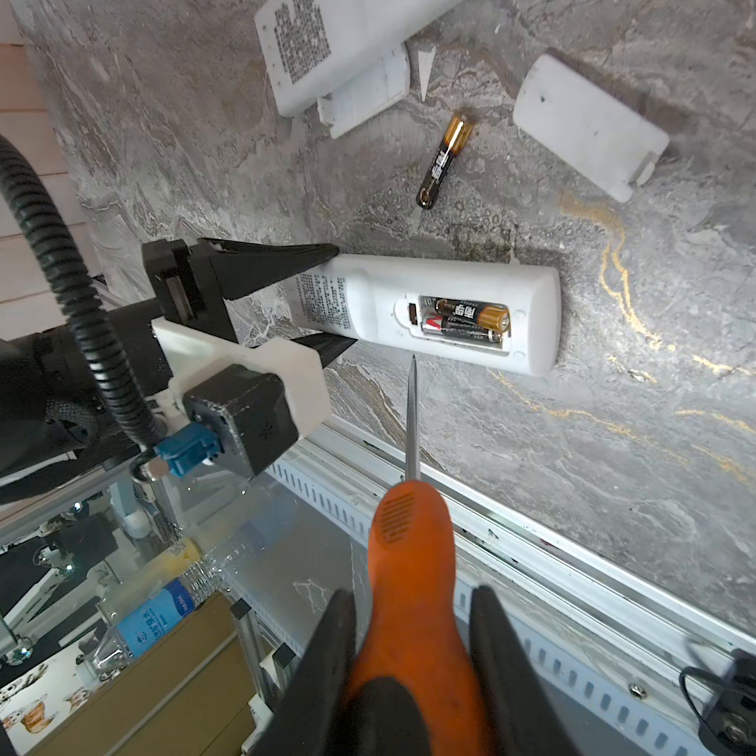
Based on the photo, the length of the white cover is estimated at 6.1 centimetres.
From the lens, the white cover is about 16.2 centimetres away.
